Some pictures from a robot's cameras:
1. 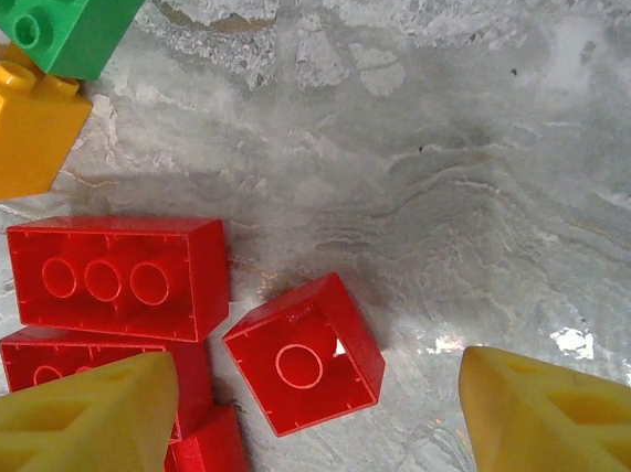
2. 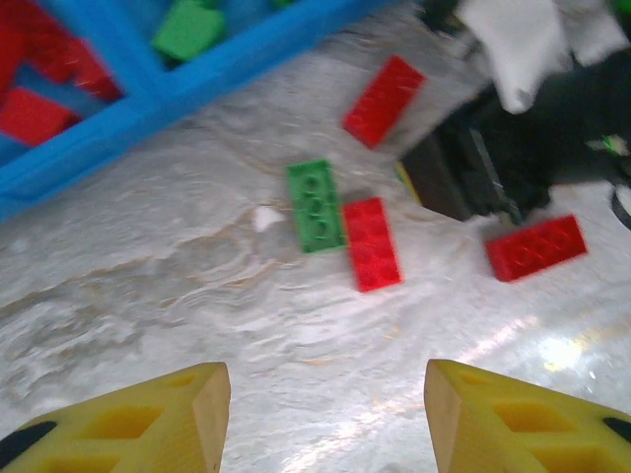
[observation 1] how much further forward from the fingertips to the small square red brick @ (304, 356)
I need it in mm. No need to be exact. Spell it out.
eighteen millimetres

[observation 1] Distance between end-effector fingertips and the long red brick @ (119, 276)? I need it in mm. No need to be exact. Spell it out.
sixty-six millimetres

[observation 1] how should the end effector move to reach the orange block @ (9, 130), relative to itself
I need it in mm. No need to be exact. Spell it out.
left: eighty-six millimetres, up: forty-one millimetres and forward: forty-eight millimetres

